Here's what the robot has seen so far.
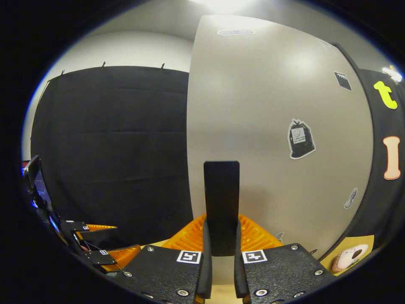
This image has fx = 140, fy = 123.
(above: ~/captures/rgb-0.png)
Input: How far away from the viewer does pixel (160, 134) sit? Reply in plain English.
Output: Estimated at 66.6 cm.
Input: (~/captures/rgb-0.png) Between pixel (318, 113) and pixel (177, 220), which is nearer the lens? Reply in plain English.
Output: Looks like pixel (318, 113).
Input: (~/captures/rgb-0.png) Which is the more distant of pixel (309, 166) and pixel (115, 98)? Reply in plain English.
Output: Looks like pixel (115, 98).
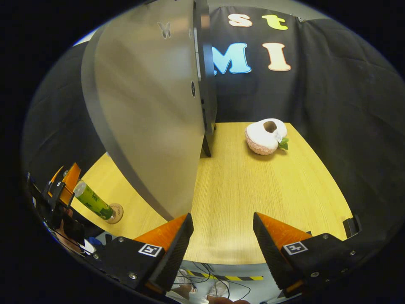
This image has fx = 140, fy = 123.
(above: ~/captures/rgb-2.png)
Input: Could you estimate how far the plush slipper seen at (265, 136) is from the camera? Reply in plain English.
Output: Roughly 41.4 cm.
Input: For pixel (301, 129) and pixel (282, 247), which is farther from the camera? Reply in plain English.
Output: Pixel (301, 129) is more distant.
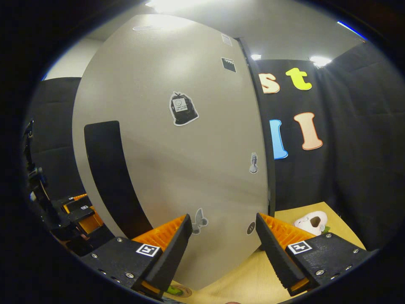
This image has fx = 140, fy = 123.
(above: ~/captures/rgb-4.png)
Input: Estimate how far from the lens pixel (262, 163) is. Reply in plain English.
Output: That's 31.5 cm.
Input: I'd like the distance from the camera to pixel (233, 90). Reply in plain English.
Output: The camera is 25.7 cm from pixel (233, 90).
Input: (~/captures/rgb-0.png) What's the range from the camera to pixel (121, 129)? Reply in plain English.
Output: Around 55.8 cm.
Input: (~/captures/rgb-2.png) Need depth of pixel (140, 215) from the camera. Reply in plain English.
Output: About 32.6 cm from the camera.
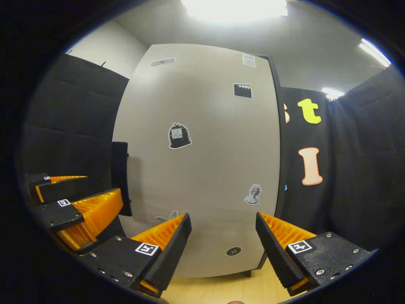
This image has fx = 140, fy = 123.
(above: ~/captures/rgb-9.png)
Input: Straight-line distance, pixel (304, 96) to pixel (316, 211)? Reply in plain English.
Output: It comes to 110.9 cm.
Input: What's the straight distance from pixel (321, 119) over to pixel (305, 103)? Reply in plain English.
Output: It comes to 22.1 cm.
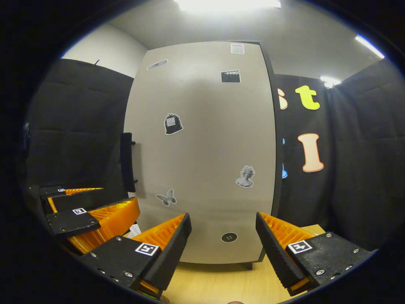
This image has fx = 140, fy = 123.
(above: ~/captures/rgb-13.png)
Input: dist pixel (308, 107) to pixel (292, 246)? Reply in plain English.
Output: 113.9 cm or so.
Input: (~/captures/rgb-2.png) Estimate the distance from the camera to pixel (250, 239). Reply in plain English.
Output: It's 23.0 cm away.
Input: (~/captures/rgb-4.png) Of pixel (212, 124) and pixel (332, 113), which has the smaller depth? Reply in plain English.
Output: It looks like pixel (212, 124) is nearer.
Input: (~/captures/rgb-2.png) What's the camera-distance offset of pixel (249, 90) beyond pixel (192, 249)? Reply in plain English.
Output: Roughly 51.4 cm.
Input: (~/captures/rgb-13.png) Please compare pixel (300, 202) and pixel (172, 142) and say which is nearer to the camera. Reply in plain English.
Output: Pixel (172, 142) is nearer the lens.
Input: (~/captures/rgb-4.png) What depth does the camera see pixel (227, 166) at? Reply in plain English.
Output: That's 23.8 cm.
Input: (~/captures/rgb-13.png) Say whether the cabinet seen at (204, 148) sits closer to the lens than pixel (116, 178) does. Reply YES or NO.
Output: YES
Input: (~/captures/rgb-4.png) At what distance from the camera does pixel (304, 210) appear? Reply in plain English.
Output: The camera is 53.3 cm from pixel (304, 210).
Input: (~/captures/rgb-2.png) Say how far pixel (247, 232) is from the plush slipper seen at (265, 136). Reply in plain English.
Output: Around 34.2 cm.
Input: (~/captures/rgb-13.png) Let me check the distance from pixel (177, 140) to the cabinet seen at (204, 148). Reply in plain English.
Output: It comes to 4.7 cm.
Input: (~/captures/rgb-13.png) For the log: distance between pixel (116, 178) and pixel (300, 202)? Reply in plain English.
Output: It's about 120.5 cm.
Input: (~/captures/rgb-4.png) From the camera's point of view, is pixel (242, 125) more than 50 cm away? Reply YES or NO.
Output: NO
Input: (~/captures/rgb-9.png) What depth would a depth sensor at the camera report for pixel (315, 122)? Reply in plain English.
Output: It's roughly 77.2 cm from the lens.
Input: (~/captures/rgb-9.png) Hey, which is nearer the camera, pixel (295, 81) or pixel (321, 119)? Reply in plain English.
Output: Pixel (321, 119) is closer to the camera.
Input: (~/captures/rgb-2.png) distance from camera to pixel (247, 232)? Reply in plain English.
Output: Looks like 24.6 cm.
